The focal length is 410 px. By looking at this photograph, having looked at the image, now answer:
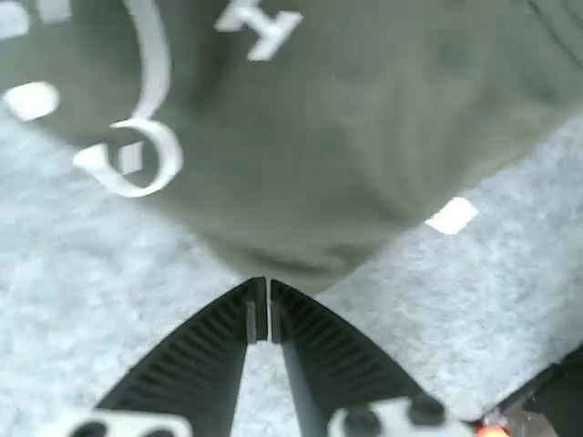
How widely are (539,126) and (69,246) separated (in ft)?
0.681

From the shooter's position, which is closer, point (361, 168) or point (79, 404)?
point (361, 168)

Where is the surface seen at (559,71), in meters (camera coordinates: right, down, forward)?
(0.095, -0.052, 0.144)

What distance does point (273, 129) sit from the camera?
0.525 feet

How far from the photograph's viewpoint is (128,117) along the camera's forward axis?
0.166 metres

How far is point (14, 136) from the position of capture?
0.171 metres

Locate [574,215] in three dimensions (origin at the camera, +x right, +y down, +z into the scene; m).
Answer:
(0.131, -0.002, 0.190)

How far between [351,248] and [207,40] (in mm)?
99

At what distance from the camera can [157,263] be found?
0.199 meters

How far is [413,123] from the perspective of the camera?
15.2cm

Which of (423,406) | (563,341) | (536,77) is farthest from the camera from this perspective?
(563,341)

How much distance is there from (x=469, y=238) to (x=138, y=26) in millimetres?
167

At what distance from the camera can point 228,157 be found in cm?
16.6

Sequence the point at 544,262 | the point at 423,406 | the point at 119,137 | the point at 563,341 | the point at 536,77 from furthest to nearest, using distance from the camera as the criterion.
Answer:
the point at 563,341, the point at 544,262, the point at 119,137, the point at 536,77, the point at 423,406

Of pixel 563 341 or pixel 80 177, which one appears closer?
pixel 80 177

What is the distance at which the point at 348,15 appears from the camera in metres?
0.142

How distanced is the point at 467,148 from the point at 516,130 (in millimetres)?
19

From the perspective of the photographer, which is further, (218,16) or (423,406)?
(218,16)

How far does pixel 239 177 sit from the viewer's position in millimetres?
163

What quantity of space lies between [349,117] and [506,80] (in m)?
0.056

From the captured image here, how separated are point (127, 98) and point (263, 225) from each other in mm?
73

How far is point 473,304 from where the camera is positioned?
213mm

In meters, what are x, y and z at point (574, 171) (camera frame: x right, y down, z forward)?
(0.124, -0.021, 0.180)
